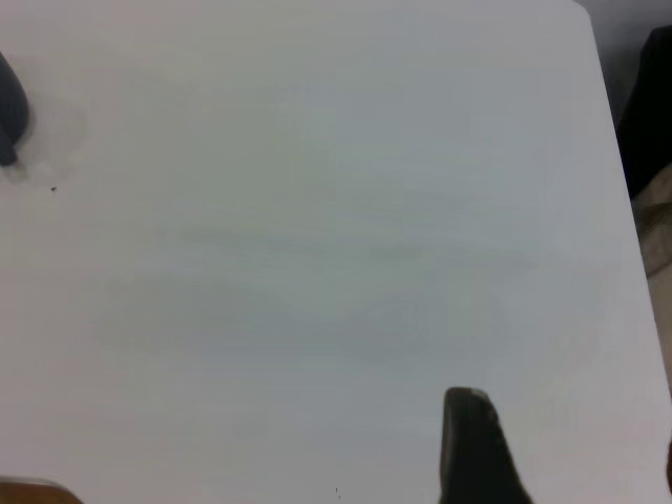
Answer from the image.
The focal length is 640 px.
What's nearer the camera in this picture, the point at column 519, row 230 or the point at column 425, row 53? the point at column 519, row 230
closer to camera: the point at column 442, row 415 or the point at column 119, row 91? the point at column 442, row 415
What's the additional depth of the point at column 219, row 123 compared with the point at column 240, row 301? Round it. approx. 0.09 m
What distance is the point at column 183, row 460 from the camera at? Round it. approx. 0.45 m
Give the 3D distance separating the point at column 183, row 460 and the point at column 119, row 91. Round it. approx. 0.36 m
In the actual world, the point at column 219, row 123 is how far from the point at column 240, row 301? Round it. approx. 0.19 m
